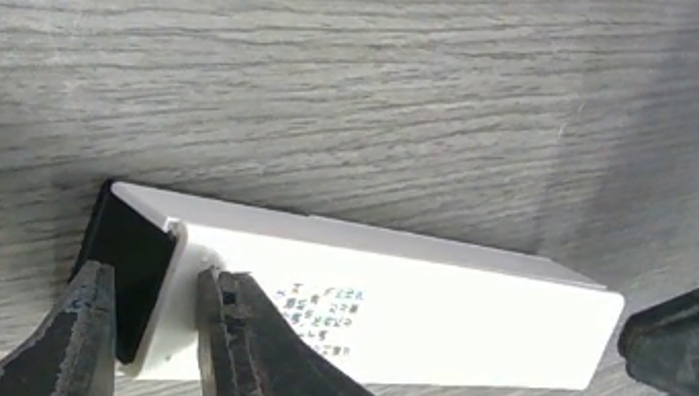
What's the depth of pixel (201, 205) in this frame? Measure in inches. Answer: 6.5 inches
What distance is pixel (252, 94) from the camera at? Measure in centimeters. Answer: 17.1 centimeters
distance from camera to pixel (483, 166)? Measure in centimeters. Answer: 23.3 centimeters
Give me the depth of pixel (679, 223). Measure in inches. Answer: 12.8 inches
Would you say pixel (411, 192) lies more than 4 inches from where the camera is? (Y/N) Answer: Y
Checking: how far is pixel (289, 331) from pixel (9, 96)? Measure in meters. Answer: 0.063 meters
